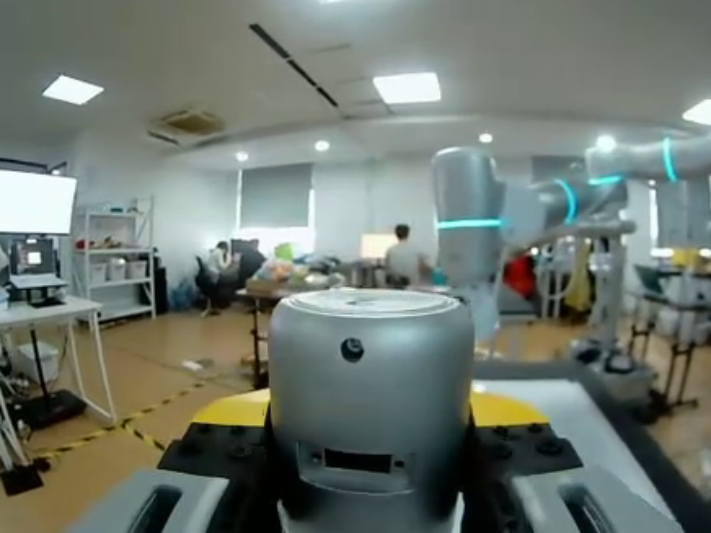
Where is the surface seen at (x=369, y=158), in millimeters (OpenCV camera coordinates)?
(206, -1668, 5188)

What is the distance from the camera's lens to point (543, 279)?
4.192 meters

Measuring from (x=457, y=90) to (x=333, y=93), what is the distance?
4.218 feet

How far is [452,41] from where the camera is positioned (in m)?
2.200

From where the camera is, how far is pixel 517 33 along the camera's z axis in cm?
193.7

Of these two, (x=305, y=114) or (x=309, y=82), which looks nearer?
(x=309, y=82)

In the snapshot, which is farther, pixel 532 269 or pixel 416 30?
pixel 532 269

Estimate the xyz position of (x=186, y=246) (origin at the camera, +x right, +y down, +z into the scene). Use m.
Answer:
(-2.801, -0.288, 5.249)

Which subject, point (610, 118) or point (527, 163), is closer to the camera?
point (610, 118)

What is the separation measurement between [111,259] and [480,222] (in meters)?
4.791

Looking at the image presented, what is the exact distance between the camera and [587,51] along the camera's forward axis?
1.909 meters

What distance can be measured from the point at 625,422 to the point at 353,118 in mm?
4128

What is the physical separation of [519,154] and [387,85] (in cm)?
276.4

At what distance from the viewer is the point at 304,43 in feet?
7.527

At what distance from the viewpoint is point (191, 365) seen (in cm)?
273.7

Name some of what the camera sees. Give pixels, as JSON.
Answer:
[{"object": "probe", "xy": [369, 346]}]

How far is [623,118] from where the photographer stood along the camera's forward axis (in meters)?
2.971

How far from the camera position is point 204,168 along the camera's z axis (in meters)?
5.508
